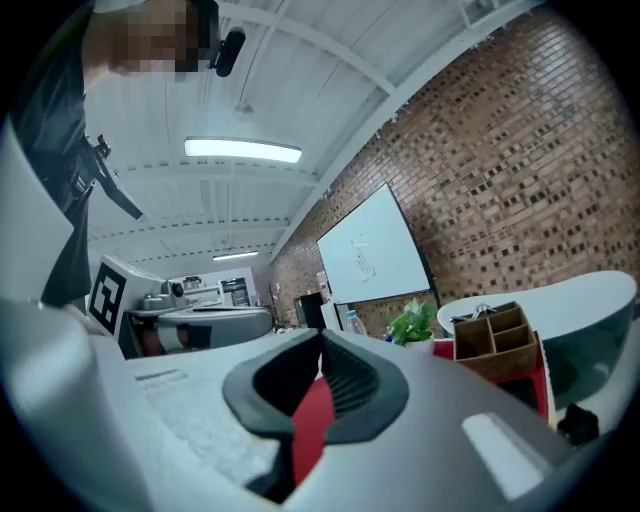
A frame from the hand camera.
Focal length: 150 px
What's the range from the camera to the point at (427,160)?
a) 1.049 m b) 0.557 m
a
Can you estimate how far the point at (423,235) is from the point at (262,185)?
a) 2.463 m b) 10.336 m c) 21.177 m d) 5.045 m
a
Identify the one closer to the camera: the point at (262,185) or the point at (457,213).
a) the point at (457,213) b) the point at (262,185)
a
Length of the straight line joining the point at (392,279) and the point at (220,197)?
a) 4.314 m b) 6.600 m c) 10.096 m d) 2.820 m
d
